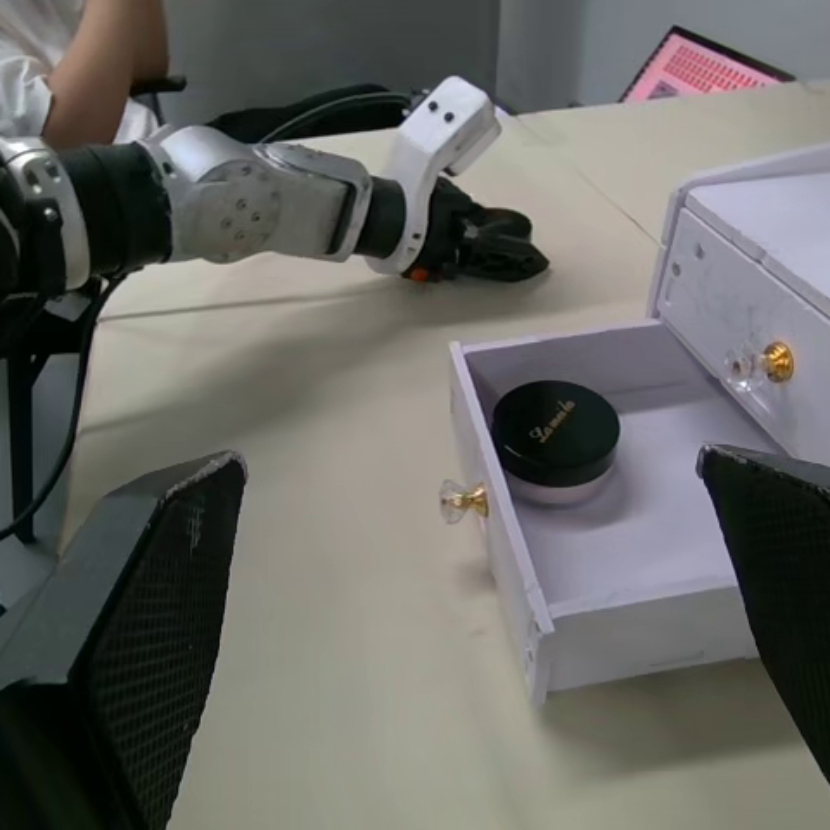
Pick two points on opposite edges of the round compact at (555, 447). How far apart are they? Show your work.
Actual size ~ 5.7 cm
Edges: (555, 381), (555, 505)
Size in the image = 505 - 381 = 124 px
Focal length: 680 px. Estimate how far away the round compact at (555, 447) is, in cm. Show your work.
Distance = focal length * actual size / size in the image = 680 * 5.7 / 124 = 31.3 cm
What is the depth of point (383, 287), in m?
0.47
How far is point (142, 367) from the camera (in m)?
0.41
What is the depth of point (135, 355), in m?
0.41
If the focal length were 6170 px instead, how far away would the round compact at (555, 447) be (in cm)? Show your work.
Distance = focal length * actual size / size in the image = 6170 * 5.7 / 124 = 283.6 cm
